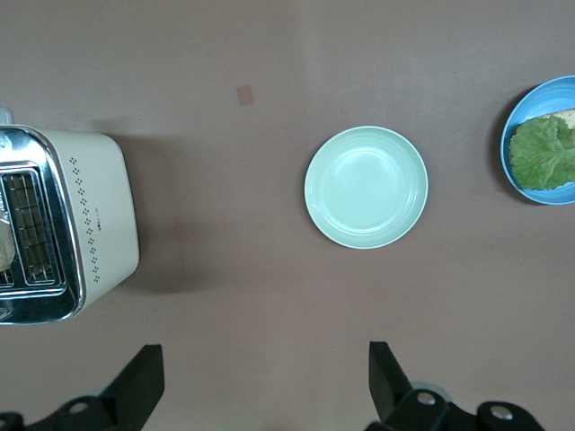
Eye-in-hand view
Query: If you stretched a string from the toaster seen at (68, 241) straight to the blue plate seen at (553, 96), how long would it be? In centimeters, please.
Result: About 73.4 cm, straight-line.
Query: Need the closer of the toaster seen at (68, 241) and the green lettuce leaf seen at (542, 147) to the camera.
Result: Should be the toaster.
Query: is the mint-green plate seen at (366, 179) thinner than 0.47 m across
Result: Yes.
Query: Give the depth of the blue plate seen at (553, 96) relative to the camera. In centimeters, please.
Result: Approximately 54.7 cm.
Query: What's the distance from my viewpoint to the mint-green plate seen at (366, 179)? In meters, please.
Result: 0.573 m, roughly.
